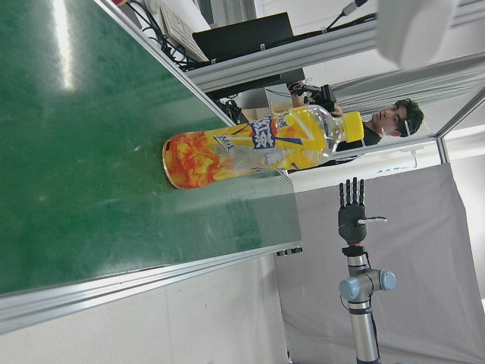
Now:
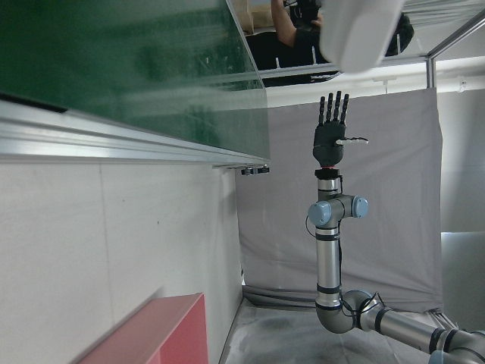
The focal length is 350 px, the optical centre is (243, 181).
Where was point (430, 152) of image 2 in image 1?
[454, 221]
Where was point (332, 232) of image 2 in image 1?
[363, 306]
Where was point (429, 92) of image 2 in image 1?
[444, 167]
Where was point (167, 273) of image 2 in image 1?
[215, 349]
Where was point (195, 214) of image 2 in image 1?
[237, 295]
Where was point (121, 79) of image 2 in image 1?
[186, 238]
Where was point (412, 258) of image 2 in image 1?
[456, 329]
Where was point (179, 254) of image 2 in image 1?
[225, 332]
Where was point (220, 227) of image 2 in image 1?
[262, 306]
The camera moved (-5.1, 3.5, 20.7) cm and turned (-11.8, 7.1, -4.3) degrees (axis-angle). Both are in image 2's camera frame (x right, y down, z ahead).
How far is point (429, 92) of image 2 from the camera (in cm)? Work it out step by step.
Match in image 1: (444, 167)
Lens distortion: small
With the camera's turn undone = (444, 167) rotated by (11.8, -7.1, 4.3) degrees = (397, 109)
Parallax in x = 397 - 429 = -32 px
Pixels from centre = 397 - 243 = 154 px
Depth = (focal length · move right - pixels from centre · move ahead) / parallax = (350 · (-5.1) - 154 · 20.7) / (-32) = (-1785 - 3187.8) / (-32) = -4972.8 / (-32) = 155.4 cm
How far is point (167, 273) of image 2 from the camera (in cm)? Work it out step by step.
Match in image 1: (215, 349)
Lens distortion: small
With the camera's turn undone = (215, 349) rotated by (11.8, -7.1, 4.3) degrees = (165, 266)
Parallax in y = 266 - 273 = -7 px, too small to triangulate
Depth ≈ 79.6 cm
